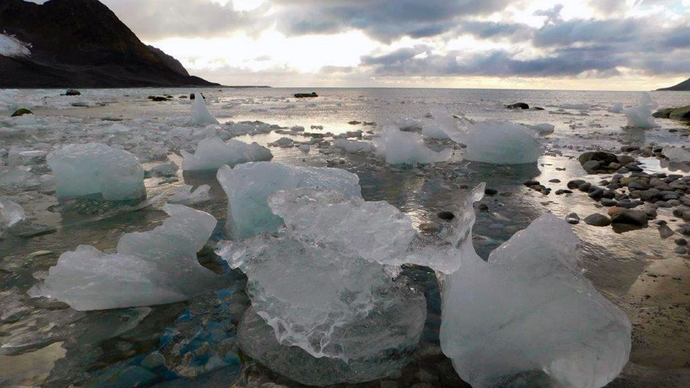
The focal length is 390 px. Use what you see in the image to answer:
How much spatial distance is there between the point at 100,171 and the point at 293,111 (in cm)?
1790

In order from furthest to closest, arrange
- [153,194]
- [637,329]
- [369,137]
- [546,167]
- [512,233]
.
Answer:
[369,137], [546,167], [153,194], [512,233], [637,329]

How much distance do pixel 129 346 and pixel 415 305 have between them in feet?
4.42

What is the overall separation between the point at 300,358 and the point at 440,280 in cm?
85

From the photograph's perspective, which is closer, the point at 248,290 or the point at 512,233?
the point at 248,290

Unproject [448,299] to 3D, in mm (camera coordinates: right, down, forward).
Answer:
(468, 479, 1764)

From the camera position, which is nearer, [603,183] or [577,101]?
[603,183]

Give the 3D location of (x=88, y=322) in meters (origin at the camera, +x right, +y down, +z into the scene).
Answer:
(-1.29, 0.64, 1.95)

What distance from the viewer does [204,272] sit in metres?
2.38

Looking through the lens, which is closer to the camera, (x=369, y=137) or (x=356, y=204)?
(x=356, y=204)

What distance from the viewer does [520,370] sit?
150cm

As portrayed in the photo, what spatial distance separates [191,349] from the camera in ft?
5.76

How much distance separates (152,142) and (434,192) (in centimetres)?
644

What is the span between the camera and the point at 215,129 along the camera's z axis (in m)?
9.94

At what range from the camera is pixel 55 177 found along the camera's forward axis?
413 cm

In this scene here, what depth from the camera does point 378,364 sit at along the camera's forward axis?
64.5 inches

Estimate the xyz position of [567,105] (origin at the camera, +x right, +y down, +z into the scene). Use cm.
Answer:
(1846, -739, 3231)

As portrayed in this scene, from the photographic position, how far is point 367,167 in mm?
5922

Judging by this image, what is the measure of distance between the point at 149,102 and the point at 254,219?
3058cm

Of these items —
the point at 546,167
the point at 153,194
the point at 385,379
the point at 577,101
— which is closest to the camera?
the point at 385,379

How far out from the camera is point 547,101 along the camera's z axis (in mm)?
43500

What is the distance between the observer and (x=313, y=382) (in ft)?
5.13

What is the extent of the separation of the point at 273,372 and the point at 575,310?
1243 millimetres
